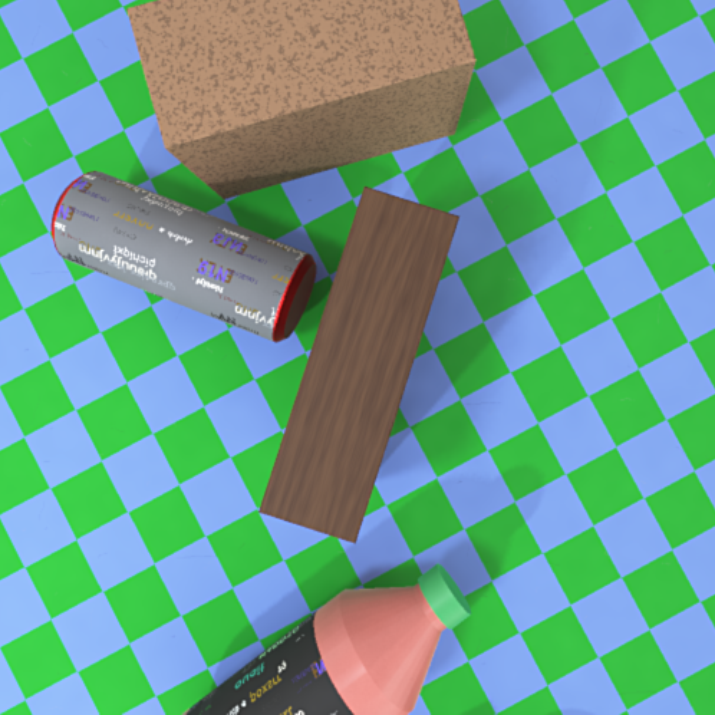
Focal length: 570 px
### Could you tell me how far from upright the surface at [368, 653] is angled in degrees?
52

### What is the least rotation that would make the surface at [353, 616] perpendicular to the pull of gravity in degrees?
64

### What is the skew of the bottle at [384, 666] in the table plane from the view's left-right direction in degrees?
37

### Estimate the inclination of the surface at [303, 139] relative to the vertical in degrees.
0

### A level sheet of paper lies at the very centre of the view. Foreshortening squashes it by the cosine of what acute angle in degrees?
4

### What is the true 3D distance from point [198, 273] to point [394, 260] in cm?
11.4

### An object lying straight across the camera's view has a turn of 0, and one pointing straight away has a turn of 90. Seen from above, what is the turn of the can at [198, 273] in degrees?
22

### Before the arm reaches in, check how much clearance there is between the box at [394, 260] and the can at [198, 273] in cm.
2.3

